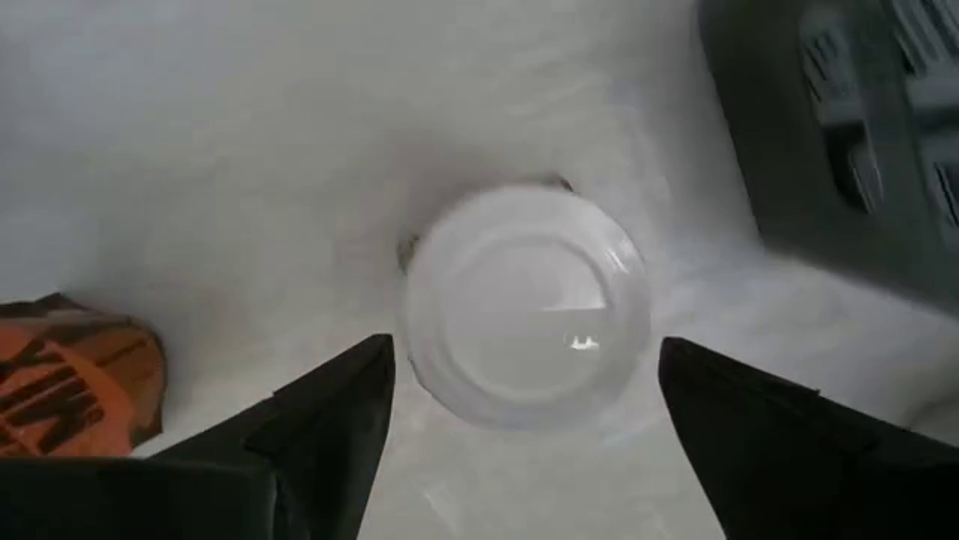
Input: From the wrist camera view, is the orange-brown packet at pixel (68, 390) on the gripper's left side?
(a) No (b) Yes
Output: (b)
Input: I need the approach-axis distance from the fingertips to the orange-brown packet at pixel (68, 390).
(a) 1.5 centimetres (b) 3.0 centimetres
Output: (b)
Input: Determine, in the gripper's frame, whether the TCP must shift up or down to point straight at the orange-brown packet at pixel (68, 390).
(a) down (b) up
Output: (a)
